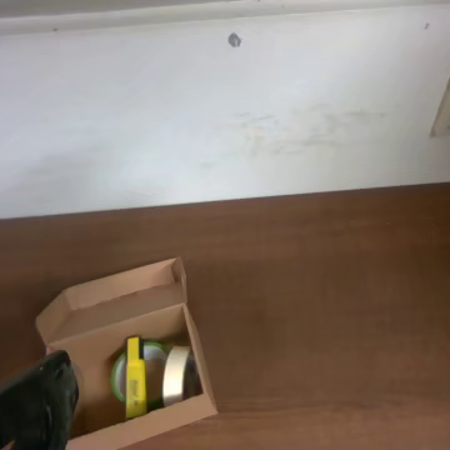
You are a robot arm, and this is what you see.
0.02 metres of clearance, enough for the pale tape roll located at (181,376)? Answer yes or no. No
What's your best estimate of how long the pale tape roll located at (181,376) is in meters? Leave out the unit. 0.068
Estimate the distance that separates the yellow highlighter located at (136,366) and the pale tape roll located at (181,376). In meters, please. Leave out the unit. 0.073
